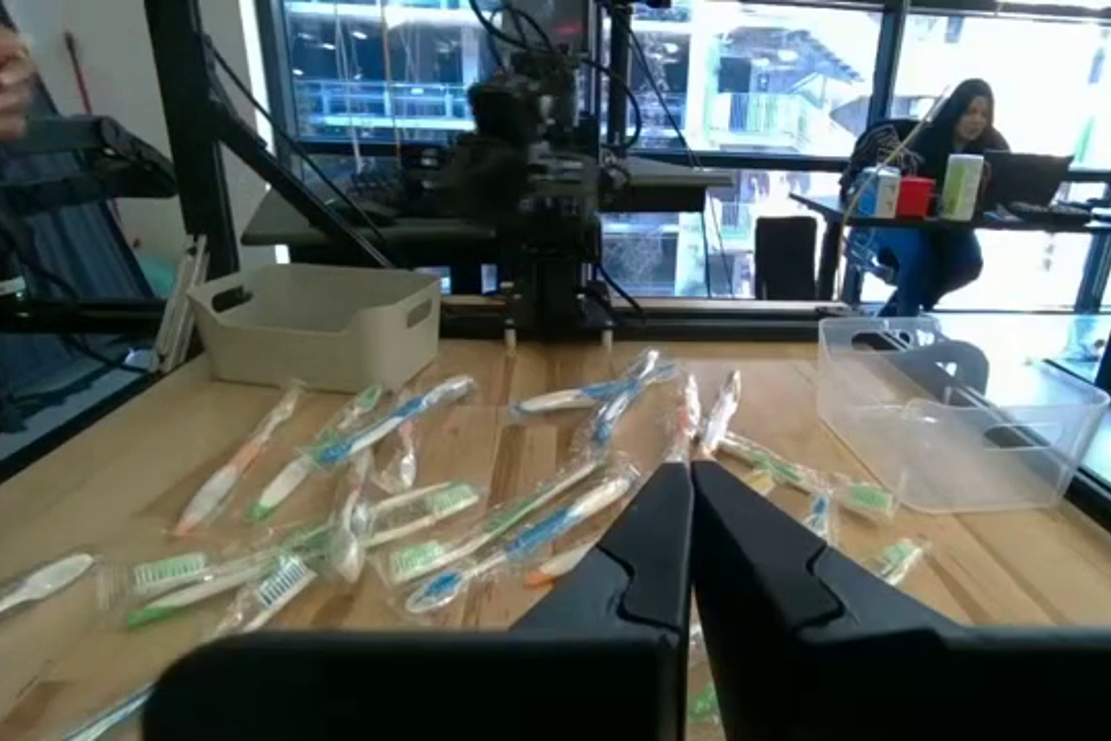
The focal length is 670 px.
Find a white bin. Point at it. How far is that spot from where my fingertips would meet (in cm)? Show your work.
Where the fingertips would meet: pixel (698, 483), depth ~ 10.9 cm
White bin: pixel (965, 455), depth ~ 42.8 cm
Ahead = object depth - fingertip depth = 42.8 - 10.9 = 31.9 cm
Right of the fingertips ~ 20.4 cm
Down from the fingertips ~ 3.7 cm
Total distance = sqrt(ahead**2 + right**2 + down**2) = sqrt(31.9**2 + 20.4**2 + 3.7**2) = 38.0 cm
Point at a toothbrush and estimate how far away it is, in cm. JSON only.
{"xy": [56, 575], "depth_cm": 34.3}
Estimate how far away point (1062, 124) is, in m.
3.69
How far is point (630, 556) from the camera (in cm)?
7.1
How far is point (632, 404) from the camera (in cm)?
59.4
